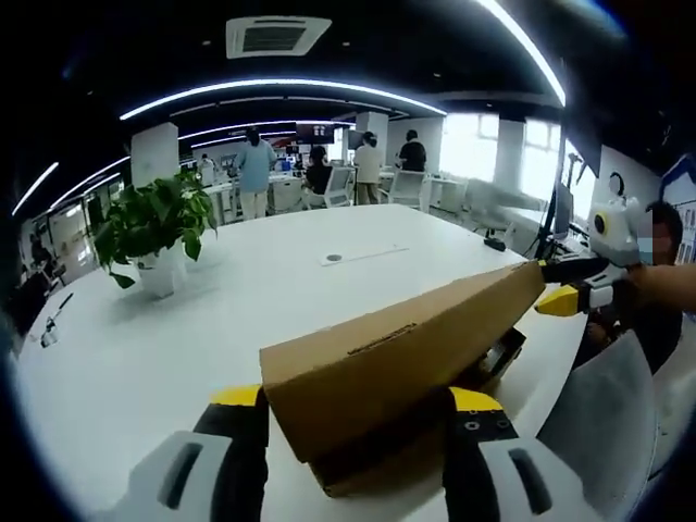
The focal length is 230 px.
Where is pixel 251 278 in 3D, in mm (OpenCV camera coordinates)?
(-260, -13, 512)

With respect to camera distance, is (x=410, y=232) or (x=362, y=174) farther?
(x=362, y=174)

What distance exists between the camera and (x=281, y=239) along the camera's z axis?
2.432 ft

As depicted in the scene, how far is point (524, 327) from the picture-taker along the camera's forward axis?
15.23 inches

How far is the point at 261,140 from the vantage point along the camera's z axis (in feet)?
6.96

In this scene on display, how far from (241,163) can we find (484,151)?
14.816 ft

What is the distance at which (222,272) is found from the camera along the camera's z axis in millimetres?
539

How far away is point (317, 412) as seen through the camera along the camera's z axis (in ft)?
0.27

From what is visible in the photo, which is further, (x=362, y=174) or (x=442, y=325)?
(x=362, y=174)

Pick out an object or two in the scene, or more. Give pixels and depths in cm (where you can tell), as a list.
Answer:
- shoe box [419,375]: 9.9 cm
- white round table [272,273]: 53.9 cm
- potted plant [153,222]

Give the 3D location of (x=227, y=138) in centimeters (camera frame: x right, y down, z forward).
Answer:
(-365.3, -405.1, 462.9)

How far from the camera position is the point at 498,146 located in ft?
11.11

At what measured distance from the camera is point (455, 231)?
3.037 ft

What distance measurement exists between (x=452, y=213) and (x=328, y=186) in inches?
120.19

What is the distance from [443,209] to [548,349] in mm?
4803

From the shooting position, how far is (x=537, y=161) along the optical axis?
2.83 metres

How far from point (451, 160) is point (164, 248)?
5540 mm

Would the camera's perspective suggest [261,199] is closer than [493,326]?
No
